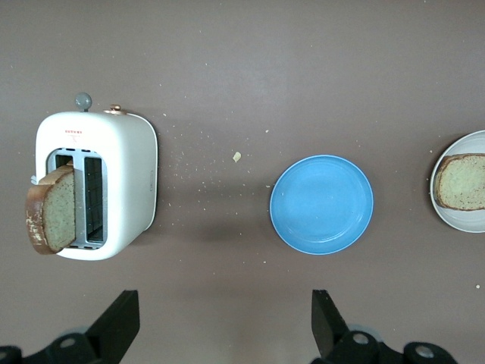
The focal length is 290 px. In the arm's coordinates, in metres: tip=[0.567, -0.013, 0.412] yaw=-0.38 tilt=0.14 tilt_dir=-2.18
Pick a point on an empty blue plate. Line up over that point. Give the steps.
Empty blue plate: at (322, 203)
Where the gripper would land: (246, 169)
Offset right in the picture ≈ 0.149 m
Offset up in the picture ≈ -0.070 m
Picture right, in the arm's axes = (cos(yaw), sin(yaw)) = (cos(-0.38), sin(-0.38)) = (0.929, -0.371)
Picture up, in the arm's axes = (-sin(yaw), cos(yaw)) = (0.371, 0.929)
Move = offset right × picture right + offset up × picture up = 0.149 × (0.929, -0.371) + (-0.070) × (0.371, 0.929) = (0.112, -0.120) m
New position = tip + move = (0.567, -0.013) + (0.112, -0.120) = (0.679, -0.133) m
Length of the move = √(0.112² + (-0.120)²) = 0.164 m
Lined up before moving (within 0.02 m)? 0.164 ≥ 0.02, so no
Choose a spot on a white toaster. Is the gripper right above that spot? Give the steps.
White toaster: at (129, 174)
Where the gripper would land: (246, 169)
Offset right in the picture ≈ -0.171 m
Offset up in the picture ≈ 0.018 m
Picture right, in the arm's axes = (cos(yaw), sin(yaw)) = (cos(-0.38), sin(-0.38)) = (0.929, -0.371)
Picture up, in the arm's axes = (-sin(yaw), cos(yaw)) = (0.371, 0.929)
Move = offset right × picture right + offset up × picture up = -0.171 × (0.929, -0.371) + 0.018 × (0.371, 0.929) = (-0.152, 0.080) m
New position = tip + move = (0.567, -0.013) + (-0.152, 0.080) = (0.415, 0.067) m
Length of the move = √((-0.152)² + 0.080²) = 0.172 m
Lined up (within 0.02 m)? 0.172 ≥ 0.02, so no
